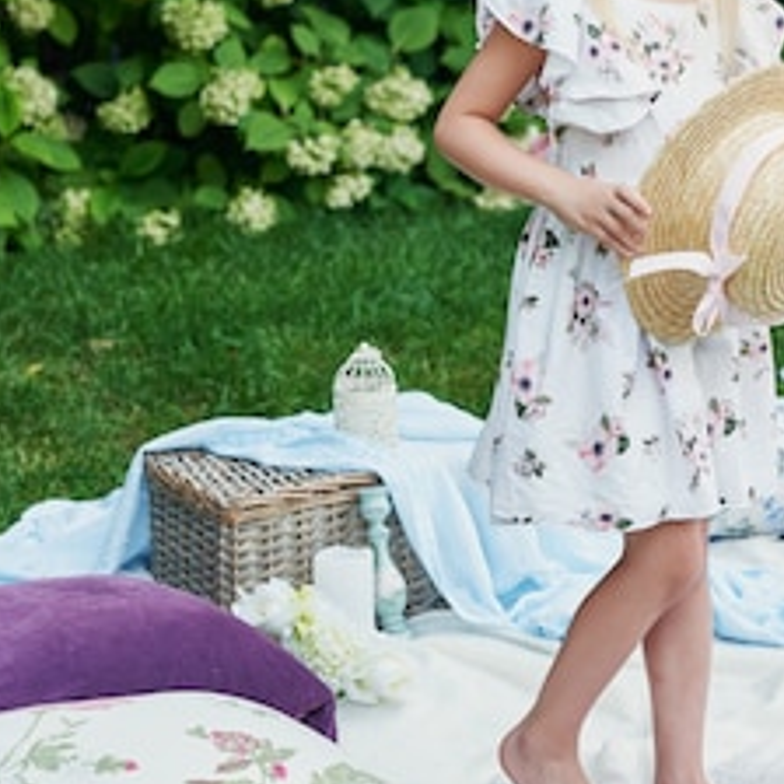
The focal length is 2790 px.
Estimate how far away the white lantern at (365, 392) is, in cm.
426.6
